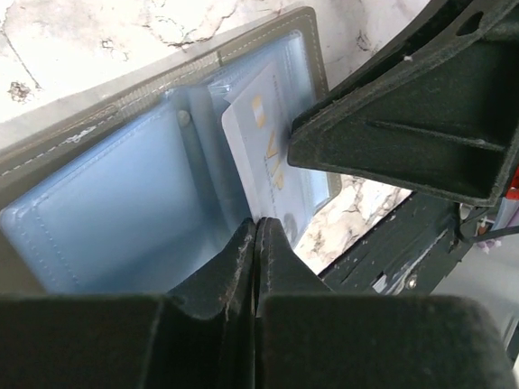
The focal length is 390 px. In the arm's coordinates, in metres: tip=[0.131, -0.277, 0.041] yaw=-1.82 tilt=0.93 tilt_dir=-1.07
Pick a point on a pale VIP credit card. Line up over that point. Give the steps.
Pale VIP credit card: at (254, 120)
Going straight down, the gripper lands at: (216, 206)
Gap right in the picture ≈ 0.006 m
Gap up in the picture ≈ 0.039 m
Picture right, in the arm's axes = (cos(yaw), sin(yaw)) = (cos(-1.82), sin(-1.82)) = (-0.247, -0.969)
Picture up, in the arm's axes = (-sin(yaw), cos(yaw)) = (0.969, -0.247)
Move = gap right × picture right + gap up × picture up = 0.006 × (-0.247, -0.969) + 0.039 × (0.969, -0.247) = (0.036, -0.015) m
New position = tip + move = (0.131, -0.277) + (0.036, -0.015) = (0.167, -0.292) m
Distance to move = √(0.036² + (-0.015)²) = 0.039 m
Lined up already (within 0.02 m)? 0.039 ≥ 0.02, so no
